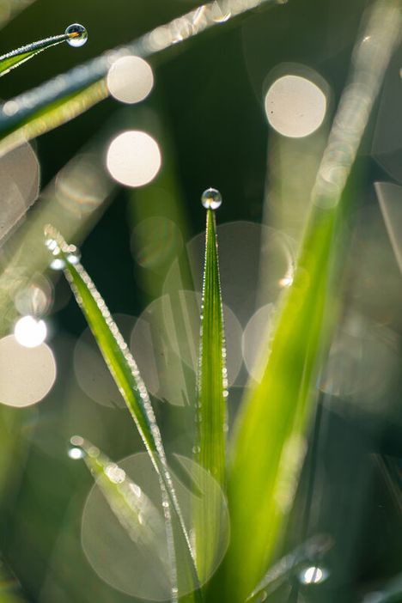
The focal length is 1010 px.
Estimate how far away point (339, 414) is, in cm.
15.0
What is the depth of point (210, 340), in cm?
10.5
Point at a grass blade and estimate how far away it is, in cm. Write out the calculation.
Location: (211, 392)
Edges: (201, 577), (211, 189)
Size in the image = √((211 - 201)² + (577 - 189)²) = 388 px
True size ≈ 4.0 cm
Distance = focal length × true size / size in the image = 1010 × 4.0 / 388 = 10.4 cm
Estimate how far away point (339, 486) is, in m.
0.14
